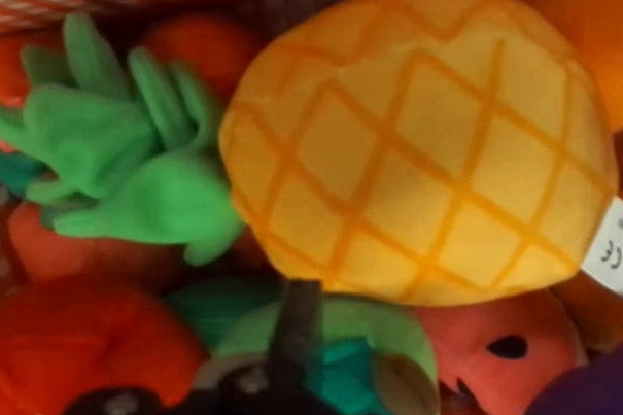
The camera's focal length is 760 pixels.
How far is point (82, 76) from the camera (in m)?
0.194
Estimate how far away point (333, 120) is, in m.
0.168
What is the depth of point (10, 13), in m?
0.202
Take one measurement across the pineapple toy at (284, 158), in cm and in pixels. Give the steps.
Actual size ~ 15.1 cm
Edges: (41, 184), (606, 124)
Size in the image = sqrt((606 - 41)**2 + (184 - 124)**2) = 568 px
